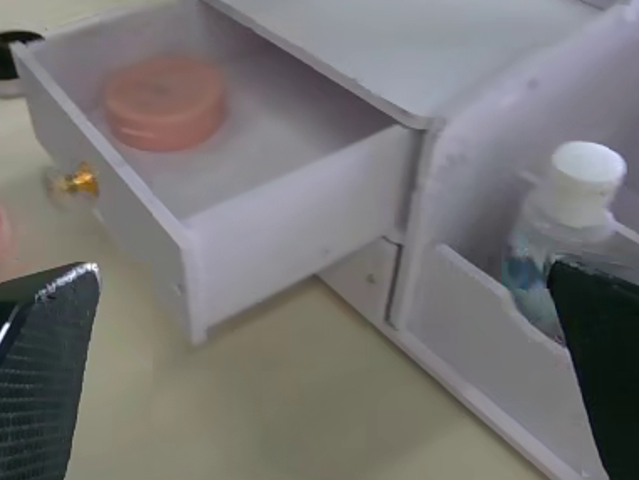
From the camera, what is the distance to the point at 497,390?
260 mm

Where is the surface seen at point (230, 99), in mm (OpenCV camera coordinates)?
(-43, -67, 310)

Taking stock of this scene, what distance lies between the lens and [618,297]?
0.085 meters

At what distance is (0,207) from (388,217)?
8.91 inches

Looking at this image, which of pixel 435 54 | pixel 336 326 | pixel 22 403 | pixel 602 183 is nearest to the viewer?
pixel 22 403

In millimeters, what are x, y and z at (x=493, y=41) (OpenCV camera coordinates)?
(68, -79, 264)

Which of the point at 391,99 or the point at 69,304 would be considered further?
the point at 391,99

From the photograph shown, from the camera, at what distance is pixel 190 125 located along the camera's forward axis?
0.283 m

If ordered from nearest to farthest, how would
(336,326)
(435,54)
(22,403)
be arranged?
1. (22,403)
2. (435,54)
3. (336,326)

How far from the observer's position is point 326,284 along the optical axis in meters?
0.314

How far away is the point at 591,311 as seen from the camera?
0.092 meters

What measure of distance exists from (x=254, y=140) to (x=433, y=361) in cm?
12.2

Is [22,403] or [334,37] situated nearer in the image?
[22,403]

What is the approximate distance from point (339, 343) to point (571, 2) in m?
0.179

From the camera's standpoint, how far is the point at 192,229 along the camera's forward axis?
0.199m

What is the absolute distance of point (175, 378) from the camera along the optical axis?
278 millimetres

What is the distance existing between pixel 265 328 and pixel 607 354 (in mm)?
225

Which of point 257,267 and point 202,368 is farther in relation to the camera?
point 202,368

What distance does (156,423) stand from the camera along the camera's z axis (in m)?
0.262

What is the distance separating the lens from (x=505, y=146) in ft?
0.860

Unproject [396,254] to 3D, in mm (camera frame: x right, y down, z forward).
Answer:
(30, 6, 268)

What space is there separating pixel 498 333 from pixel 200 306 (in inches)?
4.33

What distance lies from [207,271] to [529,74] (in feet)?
0.456
